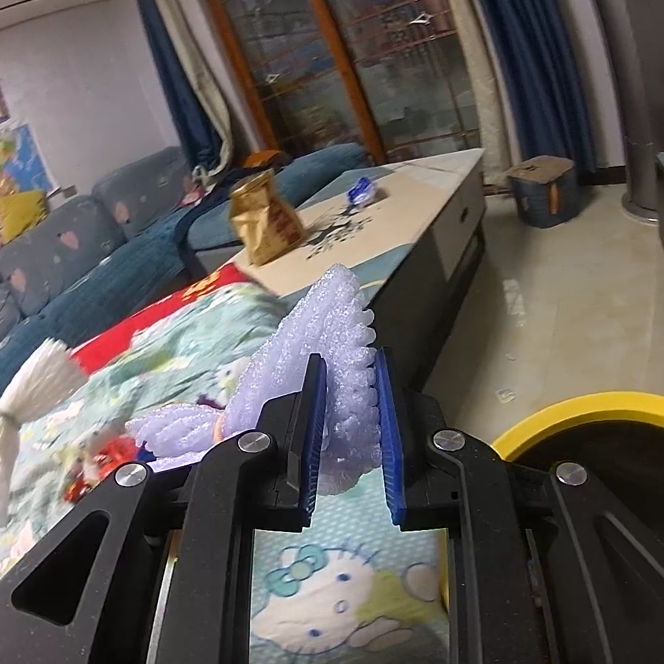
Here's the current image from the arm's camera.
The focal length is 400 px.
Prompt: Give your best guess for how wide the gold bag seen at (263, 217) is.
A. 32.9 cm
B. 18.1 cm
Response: B.

